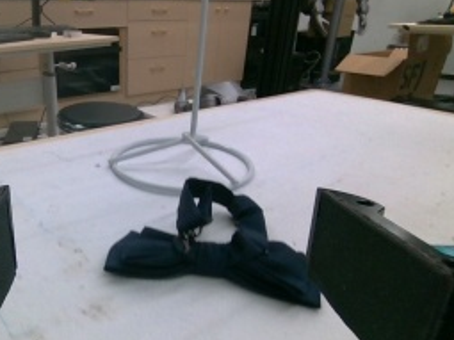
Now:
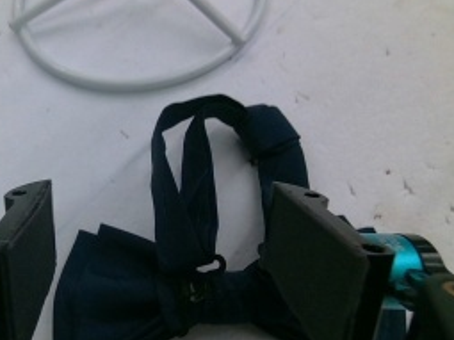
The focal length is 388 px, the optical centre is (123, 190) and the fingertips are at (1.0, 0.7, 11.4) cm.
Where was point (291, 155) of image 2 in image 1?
[256, 216]
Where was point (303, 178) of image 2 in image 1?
[263, 227]
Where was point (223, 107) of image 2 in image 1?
[221, 190]
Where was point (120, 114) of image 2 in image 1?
[162, 199]
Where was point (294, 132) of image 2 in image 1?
[260, 207]
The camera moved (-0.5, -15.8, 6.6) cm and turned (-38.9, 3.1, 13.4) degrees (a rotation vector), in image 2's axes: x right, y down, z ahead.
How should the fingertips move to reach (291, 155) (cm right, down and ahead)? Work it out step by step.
Match in image 1: (256, 216)
Lens distortion: small
Corrected for the turn = (256, 216) rotated by (38.9, -3.1, -13.4) degrees = (229, -118)
Parallax in y = -118 - 155 = -273 px
Pixels from centre = -118 - 190 = -308 px
Depth = (focal length * move down - pixels from centre * move ahead) / parallax = (388 * (-15.8) - (-308) * 6.6) / (-273) = (-6130.4 - (-2032.8)) / (-273) = -4097.6 / (-273) = 15.0 cm
Right of the camera = (x - centre x) * depth / focal length = (291 - 123) * 15.0 / 388 = 6.5 cm
Down from the camera = (y - centre y) * depth / focal length = (155 - 190) * 15.0 / 388 = -1.4 cm
Offset = (right, down, depth) - fingertips = (6.5, -1.4, 15.0) - (1.0, 0.7, 11.4) = (5.5, -2.1, 3.6) cm
Between the fingers? no
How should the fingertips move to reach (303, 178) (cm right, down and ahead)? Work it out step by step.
Match in image 1: (263, 227)
Lens distortion: small
Corrected for the turn = (263, 227) rotated by (38.9, -3.1, -13.4) degrees = (237, -104)
Parallax in y = -104 - 178 = -282 px
Pixels from centre = -104 - 190 = -294 px
Depth = (focal length * move down - pixels from centre * move ahead) / parallax = (388 * (-15.8) - (-294) * 6.6) / (-282) = (-6130.4 - (-1940.4)) / (-282) = -4190 / (-282) = 14.9 cm
Right of the camera = (x - centre x) * depth / focal length = (303 - 123) * 14.9 / 388 = 6.9 cm
Down from the camera = (y - centre y) * depth / focal length = (178 - 190) * 14.9 / 388 = -0.5 cm
Offset = (right, down, depth) - fingertips = (6.9, -0.5, 14.9) - (1.0, 0.7, 11.4) = (5.9, -1.2, 3.5) cm
Between the fingers? no
